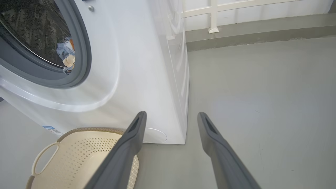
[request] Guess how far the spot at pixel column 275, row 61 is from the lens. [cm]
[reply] Close to 64.3cm.
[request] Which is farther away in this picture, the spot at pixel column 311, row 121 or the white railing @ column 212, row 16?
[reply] Looks like the white railing @ column 212, row 16.
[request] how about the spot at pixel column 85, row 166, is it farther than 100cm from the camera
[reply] no
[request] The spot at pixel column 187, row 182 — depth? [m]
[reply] Roughly 0.367m from the viewpoint.
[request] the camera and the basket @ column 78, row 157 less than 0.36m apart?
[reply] no
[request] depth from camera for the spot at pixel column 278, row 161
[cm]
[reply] The depth is 34.9cm.
